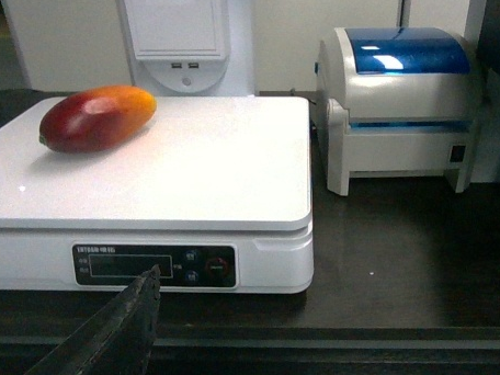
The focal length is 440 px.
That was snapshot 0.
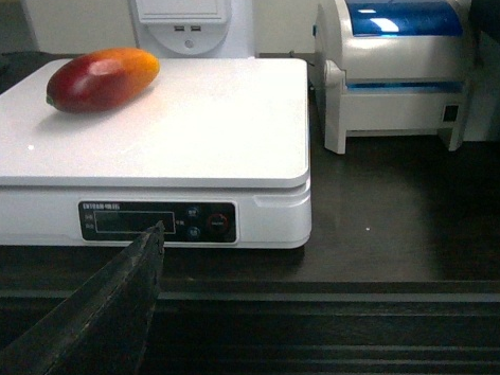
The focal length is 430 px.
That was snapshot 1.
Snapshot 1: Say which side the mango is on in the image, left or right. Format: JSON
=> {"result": "left"}
